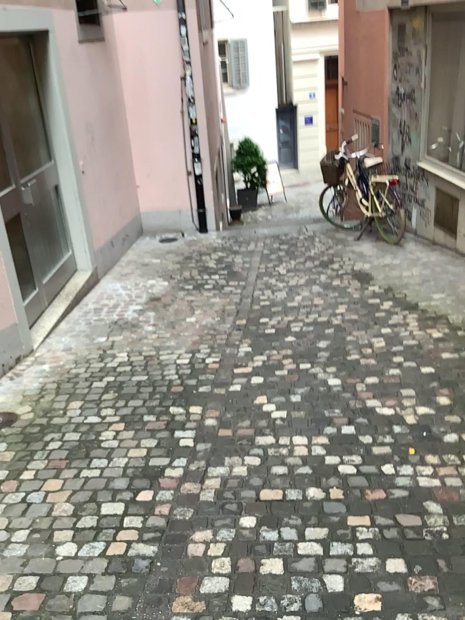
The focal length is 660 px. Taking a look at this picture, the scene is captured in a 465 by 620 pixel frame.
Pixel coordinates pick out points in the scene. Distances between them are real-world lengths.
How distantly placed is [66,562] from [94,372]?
2100 millimetres

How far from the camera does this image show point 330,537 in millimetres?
2508

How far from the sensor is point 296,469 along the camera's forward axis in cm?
305

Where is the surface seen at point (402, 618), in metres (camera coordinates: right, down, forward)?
(0.53, 0.97, 2.06)

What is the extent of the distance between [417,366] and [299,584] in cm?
215

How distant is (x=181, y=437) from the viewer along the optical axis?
343 cm

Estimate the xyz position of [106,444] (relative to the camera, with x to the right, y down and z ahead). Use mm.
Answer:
(-648, 693, 3391)

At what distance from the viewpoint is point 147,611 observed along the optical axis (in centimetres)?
216

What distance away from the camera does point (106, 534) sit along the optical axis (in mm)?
2587

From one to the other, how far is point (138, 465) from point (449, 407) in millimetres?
1677

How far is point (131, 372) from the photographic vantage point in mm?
4387

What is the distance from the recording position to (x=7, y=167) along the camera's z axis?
479 cm

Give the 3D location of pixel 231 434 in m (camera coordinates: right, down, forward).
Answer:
(-0.01, 0.65, 3.43)

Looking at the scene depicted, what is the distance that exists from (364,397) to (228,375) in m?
0.91

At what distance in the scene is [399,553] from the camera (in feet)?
7.87

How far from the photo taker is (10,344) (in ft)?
15.0
